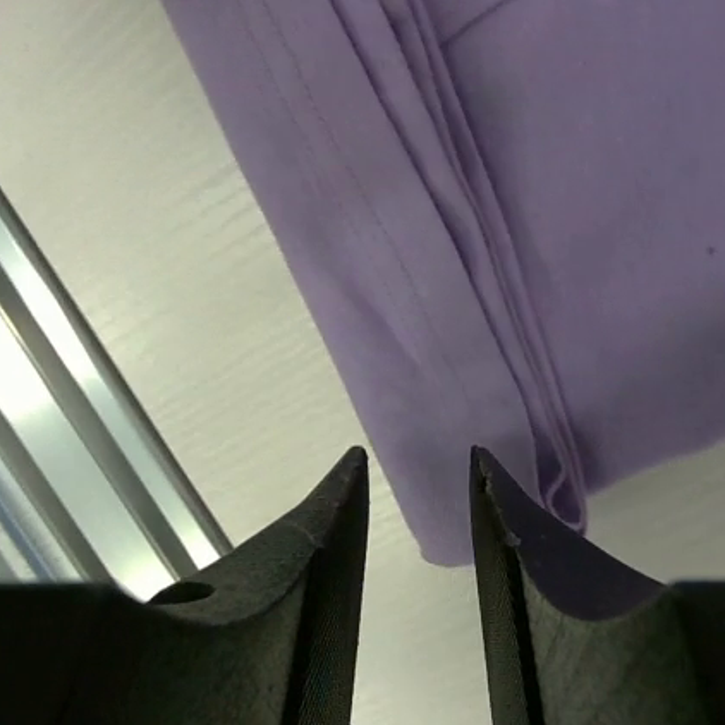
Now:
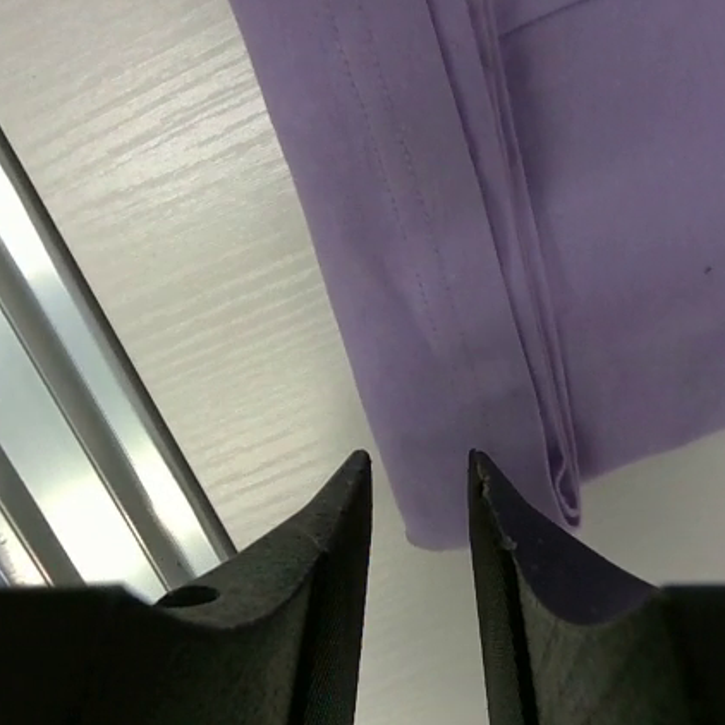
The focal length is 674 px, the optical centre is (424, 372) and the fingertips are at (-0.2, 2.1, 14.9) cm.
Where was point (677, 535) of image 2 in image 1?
[692, 541]
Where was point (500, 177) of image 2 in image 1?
[452, 185]
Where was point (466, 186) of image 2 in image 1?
[418, 200]
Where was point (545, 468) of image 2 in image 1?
[535, 483]
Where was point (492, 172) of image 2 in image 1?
[441, 181]
